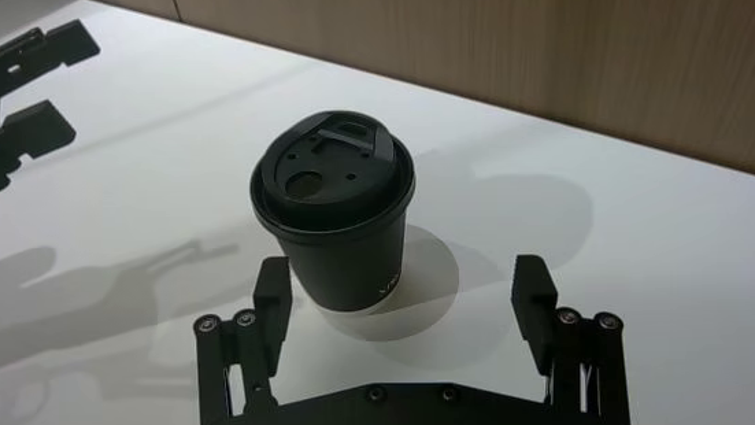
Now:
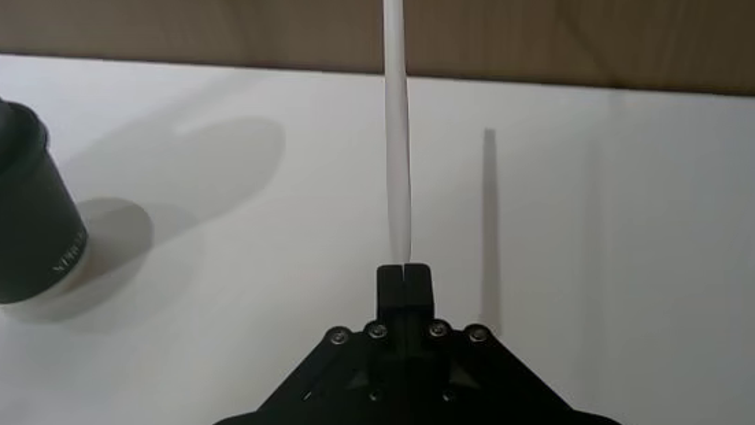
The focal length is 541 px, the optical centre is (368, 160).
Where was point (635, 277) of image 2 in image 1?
out of view
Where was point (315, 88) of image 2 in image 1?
[626, 162]
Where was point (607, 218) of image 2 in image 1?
out of view
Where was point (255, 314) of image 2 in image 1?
hidden
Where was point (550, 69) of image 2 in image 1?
out of view
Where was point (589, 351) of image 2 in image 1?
out of view
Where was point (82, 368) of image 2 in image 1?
hidden
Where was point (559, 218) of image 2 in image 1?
out of view
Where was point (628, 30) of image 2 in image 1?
out of view
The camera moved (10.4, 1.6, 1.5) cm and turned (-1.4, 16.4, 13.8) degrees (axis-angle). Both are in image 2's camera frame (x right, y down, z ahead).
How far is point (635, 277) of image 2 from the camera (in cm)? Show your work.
In image 1: out of view, so can't triangulate
Depth by eye ≈ 28.6 cm
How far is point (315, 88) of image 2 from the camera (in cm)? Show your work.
In image 1: (626, 162)
Lens distortion: small
Corrected for the turn = (626, 162) rotated by (1.4, -16.4, -13.8) degrees = (448, 110)
Parallax in x = 448 - 315 = 133 px
Pixels from centre = 448 - 368 = 80 px
Depth = (focal length × move right - pixels from centre × move ahead) / parallax = (541 × 10.4 - 80 × 1.5) / 133 = (5626.4 - 120) / 133 = 5506.4 / 133 = 41.4 cm
